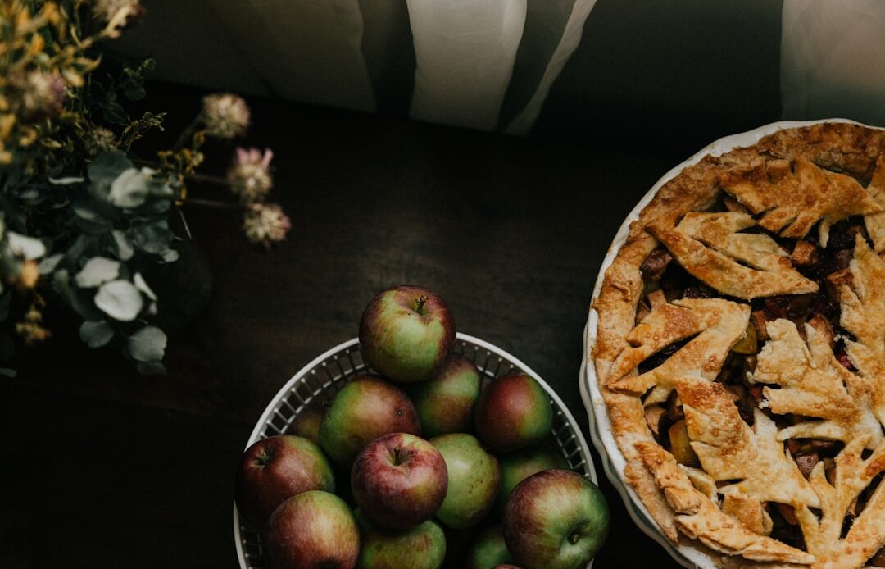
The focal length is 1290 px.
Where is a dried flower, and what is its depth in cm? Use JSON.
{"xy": [251, 175], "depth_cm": 74.1}
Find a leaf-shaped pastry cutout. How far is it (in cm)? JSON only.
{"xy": [730, 256], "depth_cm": 90.8}
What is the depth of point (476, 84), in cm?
99.0
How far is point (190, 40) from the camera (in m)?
1.051
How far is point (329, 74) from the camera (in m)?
1.047
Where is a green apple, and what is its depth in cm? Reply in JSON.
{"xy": [365, 417], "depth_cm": 89.1}
